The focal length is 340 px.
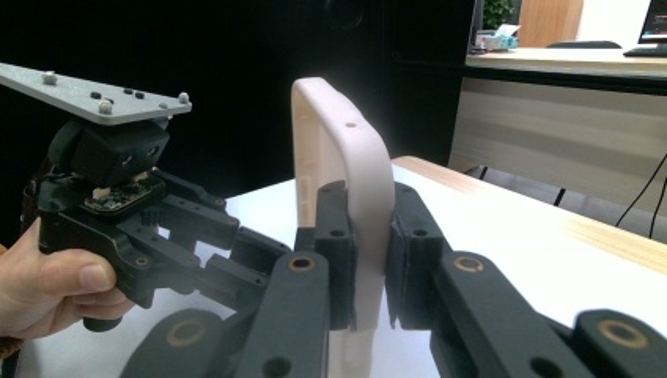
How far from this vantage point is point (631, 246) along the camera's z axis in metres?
0.381

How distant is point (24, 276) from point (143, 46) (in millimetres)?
1079

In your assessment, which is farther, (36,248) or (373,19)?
(373,19)

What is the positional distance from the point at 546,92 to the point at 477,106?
30.5cm

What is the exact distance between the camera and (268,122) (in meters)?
1.391

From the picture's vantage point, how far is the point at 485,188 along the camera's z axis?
541 mm

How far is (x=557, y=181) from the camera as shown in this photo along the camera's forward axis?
4.584 feet

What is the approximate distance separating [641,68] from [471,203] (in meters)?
1.039

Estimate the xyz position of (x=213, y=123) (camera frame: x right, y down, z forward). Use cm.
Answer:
(-44.0, -23.7, 125.5)

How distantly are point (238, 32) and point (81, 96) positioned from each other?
1169 mm

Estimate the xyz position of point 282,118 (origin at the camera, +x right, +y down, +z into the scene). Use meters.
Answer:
(-0.211, -0.289, 1.427)

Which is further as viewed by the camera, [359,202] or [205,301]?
[205,301]

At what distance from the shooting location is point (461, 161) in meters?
1.763

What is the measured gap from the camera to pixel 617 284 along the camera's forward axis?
0.305m

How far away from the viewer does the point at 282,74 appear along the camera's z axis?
1.365 metres

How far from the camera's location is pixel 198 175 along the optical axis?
128.5cm

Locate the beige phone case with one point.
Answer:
[346, 158]

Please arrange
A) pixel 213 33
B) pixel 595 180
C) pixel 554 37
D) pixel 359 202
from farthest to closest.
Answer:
pixel 554 37, pixel 595 180, pixel 213 33, pixel 359 202
